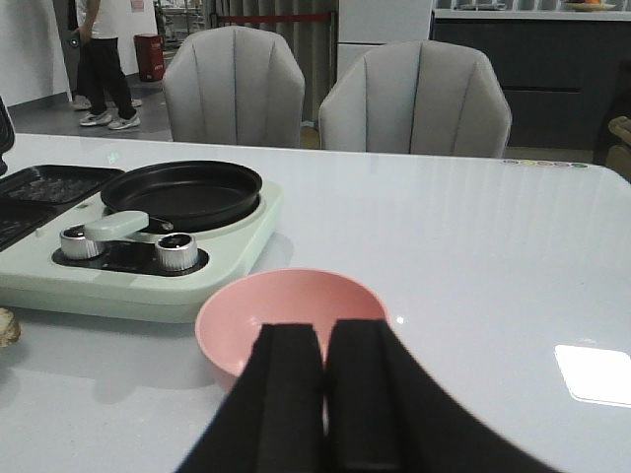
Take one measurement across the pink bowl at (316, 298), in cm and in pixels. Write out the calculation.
Actual size ≈ 13.0 cm
Opposite edges: (200, 346), (365, 287)
Size in pixels = sqrt((365 - 200)^2 + (346 - 287)^2) = 175 px
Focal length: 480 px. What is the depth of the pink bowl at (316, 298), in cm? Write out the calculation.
Depth = focal length * actual size / size in pixels = 480 * 13.0 / 175 = 35.7 cm
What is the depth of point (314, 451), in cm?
7.2
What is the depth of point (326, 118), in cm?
124.9
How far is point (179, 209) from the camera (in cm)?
51.3
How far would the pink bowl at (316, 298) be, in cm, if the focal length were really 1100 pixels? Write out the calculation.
Depth = focal length * actual size / size in pixels = 1100 * 13.0 / 175 = 81.7 cm
